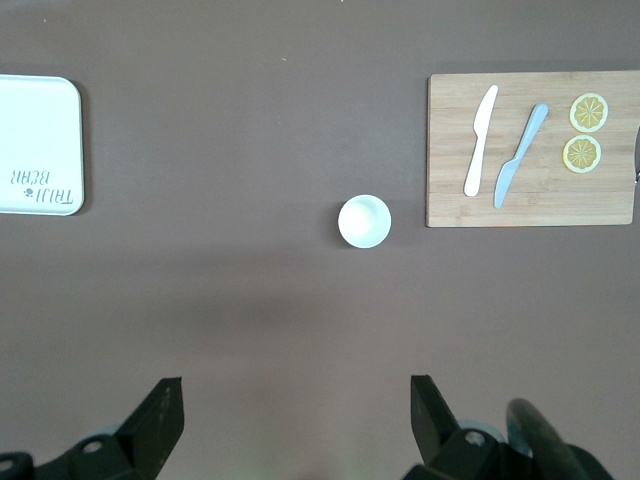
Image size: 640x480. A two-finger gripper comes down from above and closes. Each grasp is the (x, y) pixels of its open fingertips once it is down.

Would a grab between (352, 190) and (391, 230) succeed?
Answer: Yes

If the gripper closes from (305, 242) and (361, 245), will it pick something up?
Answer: No

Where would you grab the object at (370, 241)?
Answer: [[335, 225], [391, 230]]

